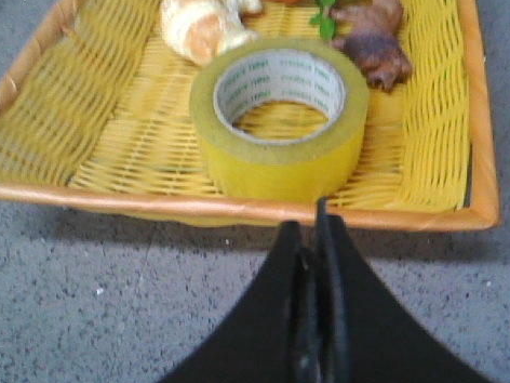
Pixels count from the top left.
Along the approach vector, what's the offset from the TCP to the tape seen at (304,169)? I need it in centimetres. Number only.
16.7
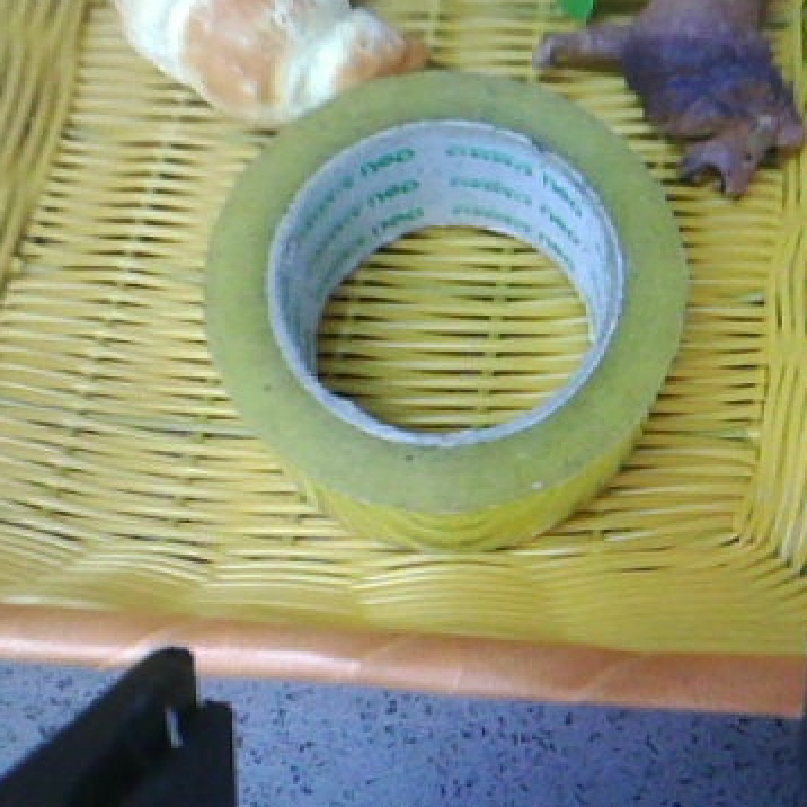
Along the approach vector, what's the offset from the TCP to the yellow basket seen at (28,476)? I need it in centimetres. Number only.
16.3
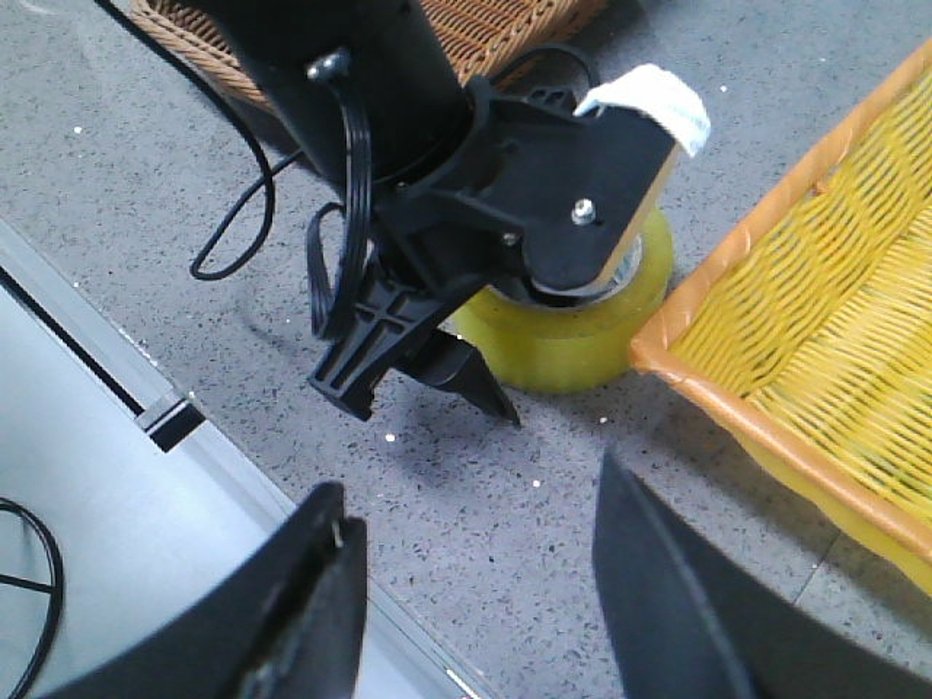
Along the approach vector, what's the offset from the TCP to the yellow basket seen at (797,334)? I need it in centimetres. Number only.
21.3
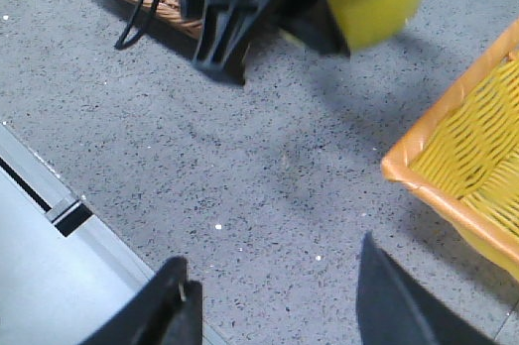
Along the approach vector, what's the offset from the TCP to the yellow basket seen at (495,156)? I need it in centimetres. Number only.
21.3
